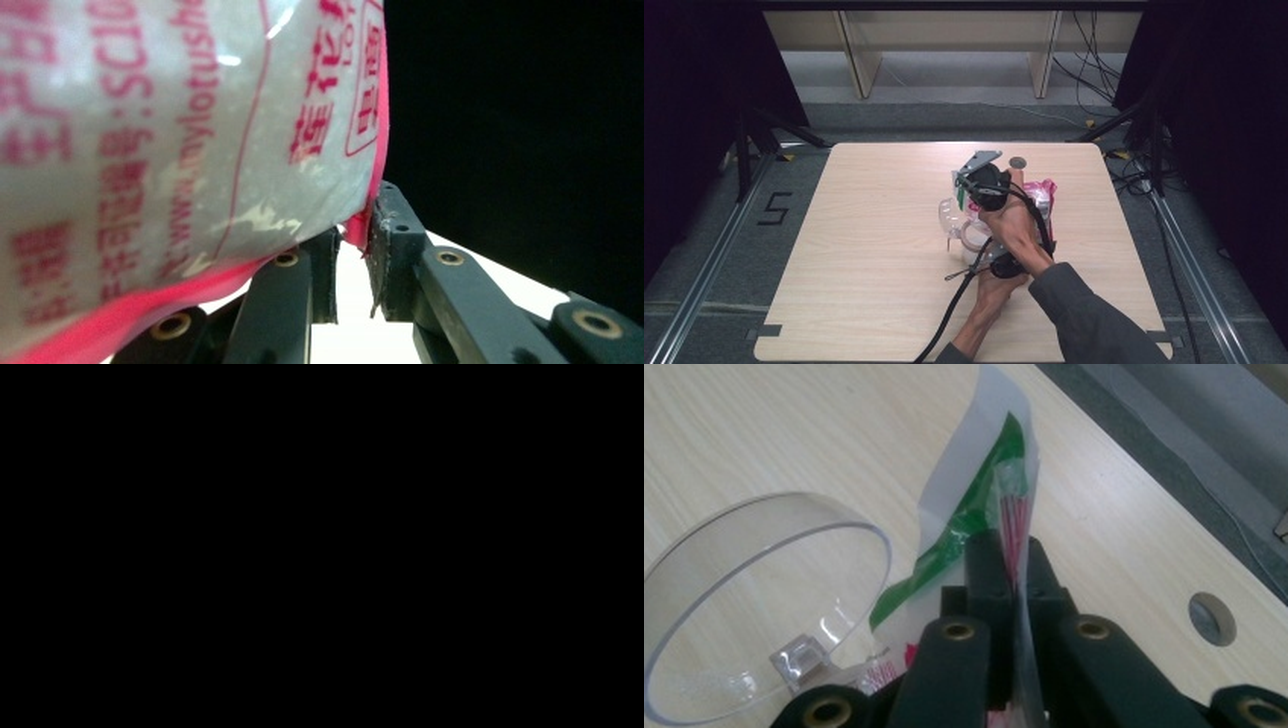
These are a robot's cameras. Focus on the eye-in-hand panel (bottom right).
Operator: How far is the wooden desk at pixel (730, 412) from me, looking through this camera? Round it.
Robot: Its depth is about 0.31 m.
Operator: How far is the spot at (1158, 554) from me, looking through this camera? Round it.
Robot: Its depth is about 0.38 m.
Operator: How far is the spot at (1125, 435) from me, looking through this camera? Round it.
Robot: Its depth is about 1.43 m.
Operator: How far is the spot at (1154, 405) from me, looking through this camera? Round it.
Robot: Its depth is about 1.55 m.
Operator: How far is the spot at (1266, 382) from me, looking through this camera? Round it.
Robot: Its depth is about 1.27 m.
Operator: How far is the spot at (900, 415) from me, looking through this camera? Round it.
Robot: Its depth is about 0.36 m.
